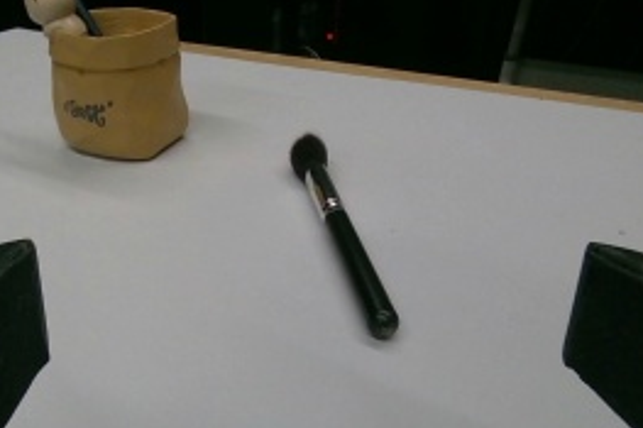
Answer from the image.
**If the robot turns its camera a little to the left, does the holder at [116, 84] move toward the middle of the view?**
yes

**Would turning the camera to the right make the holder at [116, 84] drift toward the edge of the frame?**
yes

